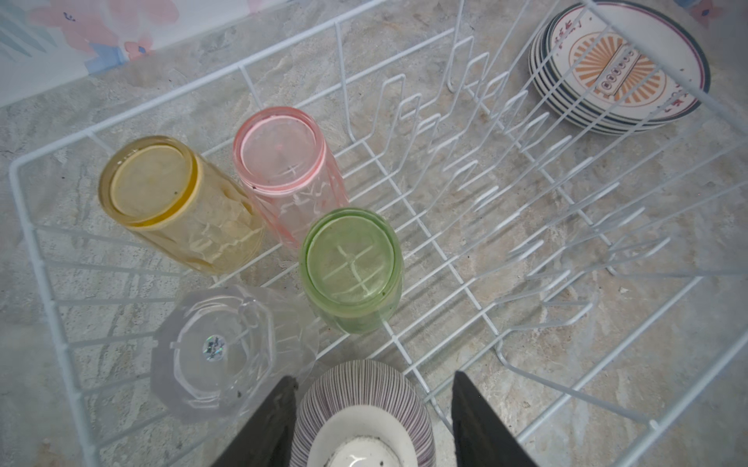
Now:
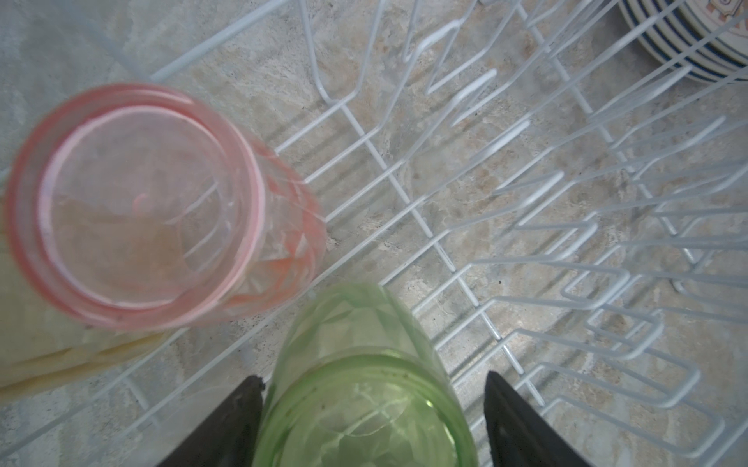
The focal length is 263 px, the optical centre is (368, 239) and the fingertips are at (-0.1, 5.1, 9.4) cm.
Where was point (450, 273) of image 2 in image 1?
[442, 260]
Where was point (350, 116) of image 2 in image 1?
[367, 146]
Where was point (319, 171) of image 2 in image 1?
[347, 174]
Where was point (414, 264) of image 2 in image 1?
[417, 254]
